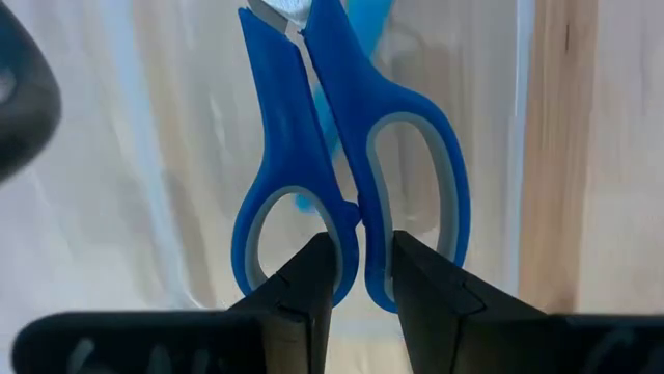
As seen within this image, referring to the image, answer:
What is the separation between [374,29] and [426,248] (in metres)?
0.090

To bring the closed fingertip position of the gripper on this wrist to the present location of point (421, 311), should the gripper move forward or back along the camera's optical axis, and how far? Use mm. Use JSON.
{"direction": "back", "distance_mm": 31}

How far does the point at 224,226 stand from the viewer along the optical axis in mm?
162

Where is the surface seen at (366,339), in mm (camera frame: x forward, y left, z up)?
(171, -17, -76)

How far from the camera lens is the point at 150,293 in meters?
0.177

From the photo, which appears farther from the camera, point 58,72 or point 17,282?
point 17,282

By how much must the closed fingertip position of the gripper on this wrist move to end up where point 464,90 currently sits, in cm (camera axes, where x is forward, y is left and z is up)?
(2.7, -4.3, 5.9)

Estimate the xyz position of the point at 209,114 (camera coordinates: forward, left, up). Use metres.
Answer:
(0.149, 0.056, 0.034)

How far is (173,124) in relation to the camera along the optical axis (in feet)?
0.497

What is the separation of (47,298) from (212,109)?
0.480ft

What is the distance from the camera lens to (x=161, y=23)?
14.1 centimetres

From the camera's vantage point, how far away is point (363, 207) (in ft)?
0.322

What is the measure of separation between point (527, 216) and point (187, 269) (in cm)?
16.4

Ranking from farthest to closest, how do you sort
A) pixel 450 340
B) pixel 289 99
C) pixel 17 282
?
pixel 17 282 → pixel 289 99 → pixel 450 340

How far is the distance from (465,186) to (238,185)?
0.101m

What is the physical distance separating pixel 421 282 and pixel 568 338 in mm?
42

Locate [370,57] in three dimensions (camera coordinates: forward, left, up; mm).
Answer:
(135, -15, 53)

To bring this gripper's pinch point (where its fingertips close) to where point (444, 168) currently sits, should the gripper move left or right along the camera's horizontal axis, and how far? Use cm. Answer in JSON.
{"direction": "right", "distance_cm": 2.2}

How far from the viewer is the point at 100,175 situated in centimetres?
16.2

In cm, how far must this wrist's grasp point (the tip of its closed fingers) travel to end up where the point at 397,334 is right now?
8.3

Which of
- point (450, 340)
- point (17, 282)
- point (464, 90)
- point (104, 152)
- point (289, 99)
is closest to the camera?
point (450, 340)

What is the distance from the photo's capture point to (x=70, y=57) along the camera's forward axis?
148 mm

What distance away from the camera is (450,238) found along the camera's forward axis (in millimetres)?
105

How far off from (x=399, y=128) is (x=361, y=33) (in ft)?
0.134

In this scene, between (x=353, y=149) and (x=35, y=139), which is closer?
(x=353, y=149)

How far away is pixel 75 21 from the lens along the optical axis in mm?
144
